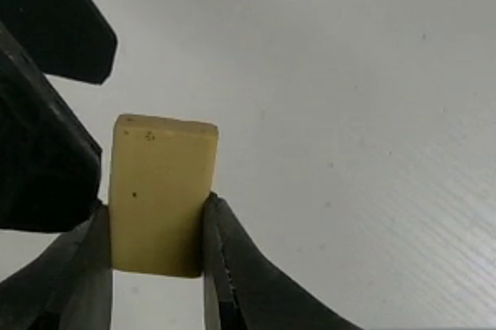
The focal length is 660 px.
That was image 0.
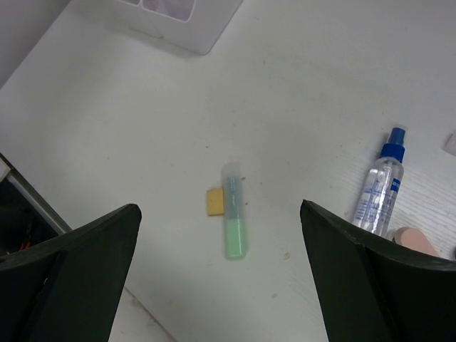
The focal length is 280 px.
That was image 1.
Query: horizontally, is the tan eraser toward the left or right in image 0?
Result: Left.
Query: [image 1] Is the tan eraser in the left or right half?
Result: Right.
